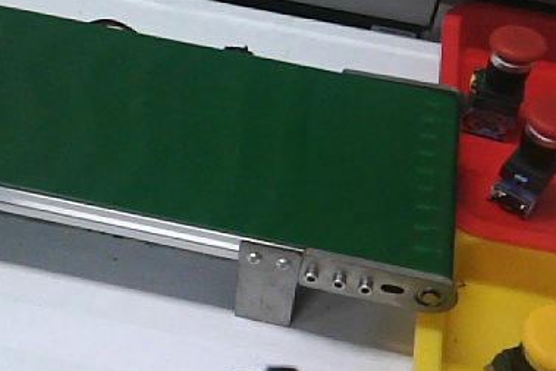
Operator: 1 in wide hole, the red button at <515, 43> pass or not
Return JSON.
Robot: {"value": false}
